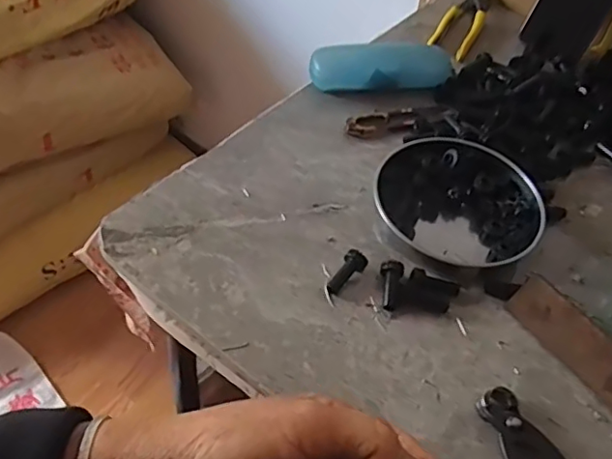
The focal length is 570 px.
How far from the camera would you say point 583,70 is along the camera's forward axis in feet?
2.20

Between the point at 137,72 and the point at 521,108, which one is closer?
the point at 521,108

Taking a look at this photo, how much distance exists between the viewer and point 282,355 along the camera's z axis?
1.305 feet

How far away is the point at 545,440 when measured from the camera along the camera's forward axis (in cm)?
36.8

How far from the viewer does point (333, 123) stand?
0.57 m

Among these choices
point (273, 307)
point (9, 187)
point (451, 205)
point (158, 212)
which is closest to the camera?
point (273, 307)

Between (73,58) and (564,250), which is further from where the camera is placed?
(73,58)

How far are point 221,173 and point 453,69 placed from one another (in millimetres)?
308

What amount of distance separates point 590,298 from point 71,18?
1009mm

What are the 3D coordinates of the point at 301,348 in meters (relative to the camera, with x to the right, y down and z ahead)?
(-0.003, 0.083, 0.402)

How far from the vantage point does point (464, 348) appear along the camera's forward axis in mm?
418

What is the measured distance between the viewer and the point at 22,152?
1059 mm

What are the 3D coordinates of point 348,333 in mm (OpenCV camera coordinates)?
(31, 75, 414)

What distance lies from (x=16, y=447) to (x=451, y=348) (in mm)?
290

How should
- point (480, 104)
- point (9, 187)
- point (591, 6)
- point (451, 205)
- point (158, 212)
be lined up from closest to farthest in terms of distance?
1. point (158, 212)
2. point (451, 205)
3. point (480, 104)
4. point (591, 6)
5. point (9, 187)

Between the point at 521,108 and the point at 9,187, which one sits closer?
the point at 521,108

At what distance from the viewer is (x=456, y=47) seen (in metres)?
0.68

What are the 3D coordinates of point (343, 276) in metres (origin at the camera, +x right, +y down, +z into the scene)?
(0.029, 0.036, 0.437)

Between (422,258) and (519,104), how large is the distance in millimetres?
248

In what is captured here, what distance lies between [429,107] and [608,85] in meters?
0.22

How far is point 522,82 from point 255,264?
15.01 inches

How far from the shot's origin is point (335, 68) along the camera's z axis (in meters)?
0.59

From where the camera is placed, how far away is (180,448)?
0.770 ft
